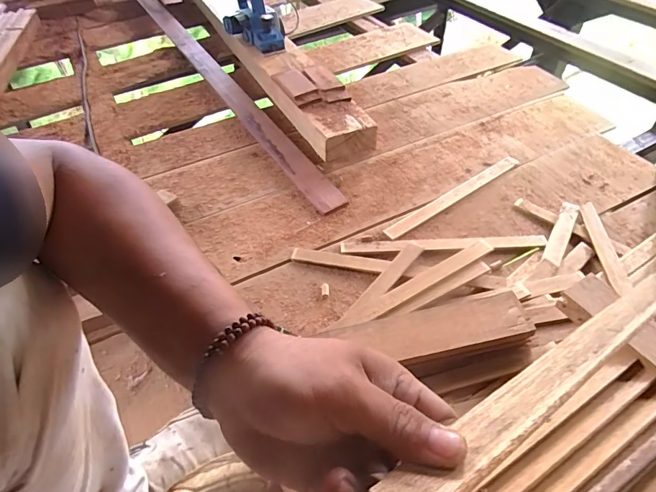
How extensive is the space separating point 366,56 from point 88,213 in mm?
1236

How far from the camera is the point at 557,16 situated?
2.19 m

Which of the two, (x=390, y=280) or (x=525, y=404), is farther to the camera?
(x=390, y=280)

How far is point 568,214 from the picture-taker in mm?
850

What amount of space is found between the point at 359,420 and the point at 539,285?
0.63 meters

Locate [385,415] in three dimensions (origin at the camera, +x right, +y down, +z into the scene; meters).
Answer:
(0.026, 0.076, 0.200)

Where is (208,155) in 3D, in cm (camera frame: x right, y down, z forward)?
(-29.6, -22.6, 104.1)

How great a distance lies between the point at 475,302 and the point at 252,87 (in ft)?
3.15

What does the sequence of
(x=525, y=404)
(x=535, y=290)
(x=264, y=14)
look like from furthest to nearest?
(x=264, y=14) > (x=535, y=290) > (x=525, y=404)

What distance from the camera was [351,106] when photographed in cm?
102.8

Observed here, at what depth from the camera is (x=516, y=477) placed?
0.48 meters

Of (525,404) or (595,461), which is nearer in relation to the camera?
(525,404)

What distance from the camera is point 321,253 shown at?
0.82m

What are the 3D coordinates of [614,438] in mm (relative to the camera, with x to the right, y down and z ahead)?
(317, 211, 496)

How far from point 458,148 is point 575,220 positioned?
31.1cm

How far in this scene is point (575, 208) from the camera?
867 millimetres

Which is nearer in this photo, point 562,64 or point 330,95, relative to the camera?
point 330,95

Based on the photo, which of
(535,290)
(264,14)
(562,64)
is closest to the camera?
(535,290)

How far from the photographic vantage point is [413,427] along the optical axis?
199 millimetres

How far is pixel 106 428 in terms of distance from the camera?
0.42m

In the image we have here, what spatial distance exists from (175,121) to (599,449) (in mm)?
1102

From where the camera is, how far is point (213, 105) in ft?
3.79

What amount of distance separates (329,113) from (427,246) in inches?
16.38
